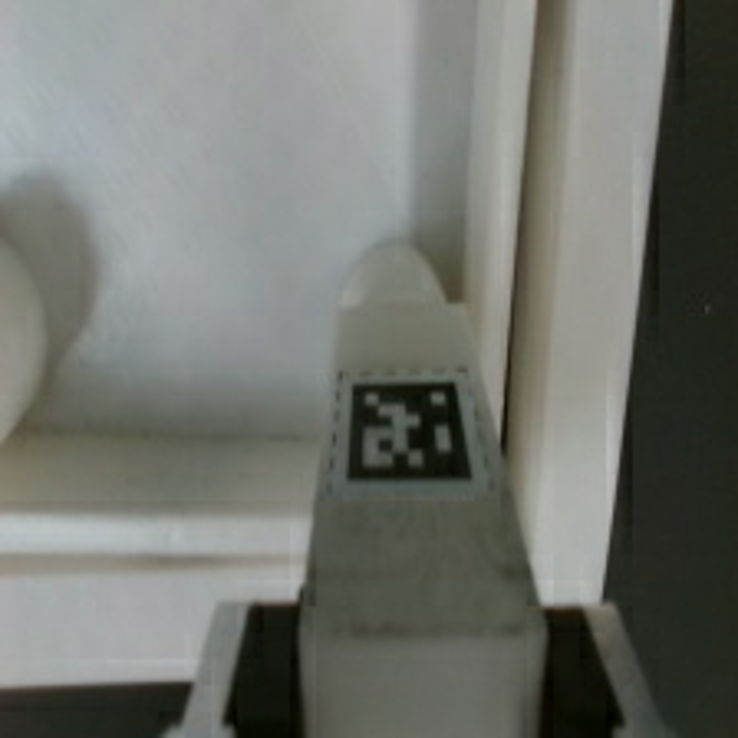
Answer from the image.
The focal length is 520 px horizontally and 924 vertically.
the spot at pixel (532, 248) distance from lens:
13.1 centimeters
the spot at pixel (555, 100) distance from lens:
11.6 centimeters
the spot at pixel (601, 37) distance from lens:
11.0 centimeters
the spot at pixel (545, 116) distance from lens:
12.2 centimeters
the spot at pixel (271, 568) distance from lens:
13.8 centimeters
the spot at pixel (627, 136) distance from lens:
11.5 centimeters
